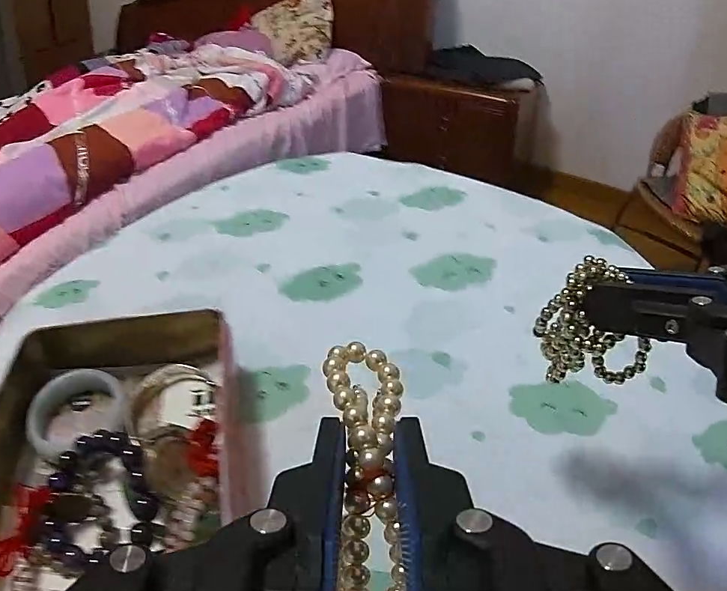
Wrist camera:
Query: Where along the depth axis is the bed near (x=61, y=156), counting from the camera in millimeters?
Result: 802
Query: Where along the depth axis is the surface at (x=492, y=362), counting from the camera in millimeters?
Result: 292
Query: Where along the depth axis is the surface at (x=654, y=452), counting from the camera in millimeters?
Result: 222
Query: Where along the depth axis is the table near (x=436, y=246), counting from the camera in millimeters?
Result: 398
